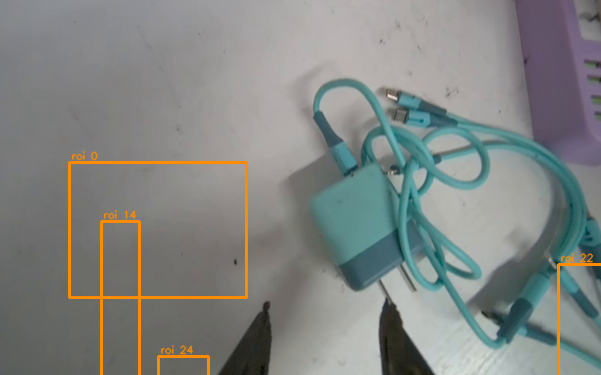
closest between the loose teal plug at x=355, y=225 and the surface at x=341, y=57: loose teal plug at x=355, y=225
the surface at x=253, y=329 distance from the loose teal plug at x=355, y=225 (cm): 5.8
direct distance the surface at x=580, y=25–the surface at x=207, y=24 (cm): 23.0
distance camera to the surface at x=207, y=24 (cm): 16.9
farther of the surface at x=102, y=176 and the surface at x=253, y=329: surface at x=102, y=176
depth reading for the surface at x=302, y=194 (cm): 14.6
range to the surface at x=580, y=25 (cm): 13.3
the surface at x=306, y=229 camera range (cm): 14.2
